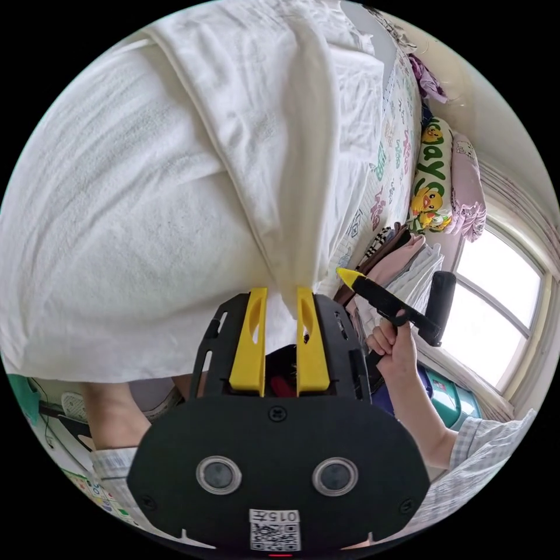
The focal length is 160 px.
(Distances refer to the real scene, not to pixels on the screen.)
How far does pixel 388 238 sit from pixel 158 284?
2.093 ft

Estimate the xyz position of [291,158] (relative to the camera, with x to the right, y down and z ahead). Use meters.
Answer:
(0.008, -0.113, 0.119)

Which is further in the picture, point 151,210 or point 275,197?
point 275,197

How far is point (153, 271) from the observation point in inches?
3.82

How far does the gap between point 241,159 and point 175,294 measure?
4.65 inches

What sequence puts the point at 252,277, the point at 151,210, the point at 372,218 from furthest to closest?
the point at 372,218
the point at 252,277
the point at 151,210

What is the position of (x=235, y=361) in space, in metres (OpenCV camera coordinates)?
(-0.022, 0.035, 0.071)

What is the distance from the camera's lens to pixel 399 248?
1.510 feet

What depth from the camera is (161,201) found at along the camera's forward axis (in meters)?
0.076

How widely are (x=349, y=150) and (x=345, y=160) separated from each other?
0.052 feet

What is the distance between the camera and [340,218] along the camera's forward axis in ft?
0.812

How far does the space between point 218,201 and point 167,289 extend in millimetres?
79

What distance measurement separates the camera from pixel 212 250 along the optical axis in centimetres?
12.3

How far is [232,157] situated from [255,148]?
0.021 m

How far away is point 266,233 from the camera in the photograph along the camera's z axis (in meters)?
0.148

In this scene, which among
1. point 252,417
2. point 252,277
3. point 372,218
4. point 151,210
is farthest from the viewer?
point 372,218

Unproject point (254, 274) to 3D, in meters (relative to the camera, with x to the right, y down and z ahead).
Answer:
(-0.030, -0.013, 0.172)

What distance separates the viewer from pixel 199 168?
0.082 m

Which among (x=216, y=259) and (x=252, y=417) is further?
(x=216, y=259)

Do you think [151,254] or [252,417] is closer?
[252,417]

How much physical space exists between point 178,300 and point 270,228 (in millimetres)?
106

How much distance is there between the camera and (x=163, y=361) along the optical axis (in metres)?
0.137

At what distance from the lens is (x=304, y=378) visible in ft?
0.212
